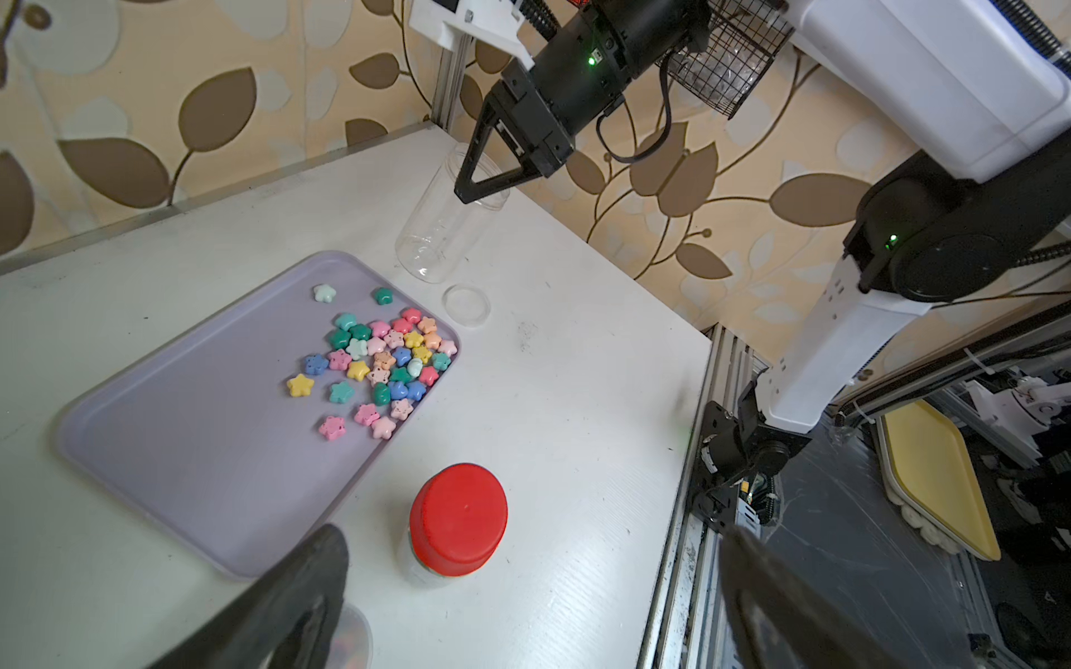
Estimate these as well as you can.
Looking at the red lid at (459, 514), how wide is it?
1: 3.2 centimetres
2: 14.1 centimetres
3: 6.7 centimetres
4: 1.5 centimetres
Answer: 3
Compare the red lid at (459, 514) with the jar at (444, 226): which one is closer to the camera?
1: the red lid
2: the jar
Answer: 1
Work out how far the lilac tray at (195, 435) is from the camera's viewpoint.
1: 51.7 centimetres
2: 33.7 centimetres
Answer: 2
